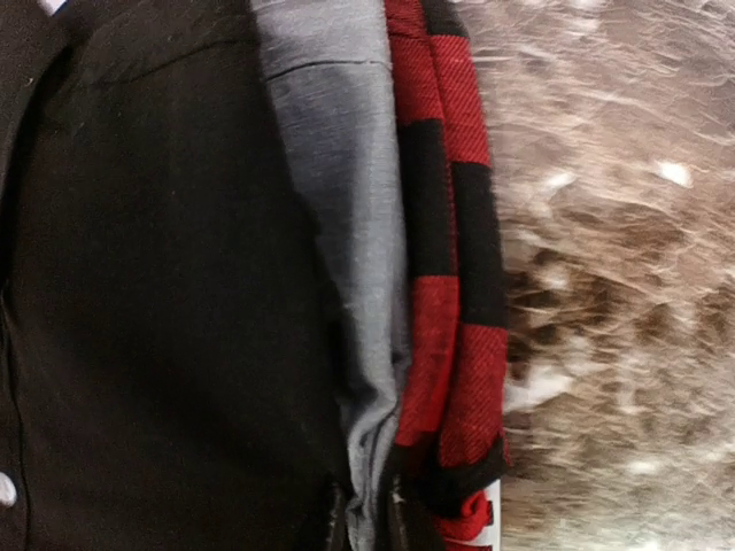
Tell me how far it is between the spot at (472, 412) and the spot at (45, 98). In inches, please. 9.6
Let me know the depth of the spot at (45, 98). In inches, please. 6.0
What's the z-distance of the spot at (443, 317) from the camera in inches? 3.1
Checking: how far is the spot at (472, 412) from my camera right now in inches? 3.0
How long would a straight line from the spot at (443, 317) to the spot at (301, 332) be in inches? 1.3
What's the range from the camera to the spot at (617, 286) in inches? 3.4
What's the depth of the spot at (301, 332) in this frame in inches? 3.5
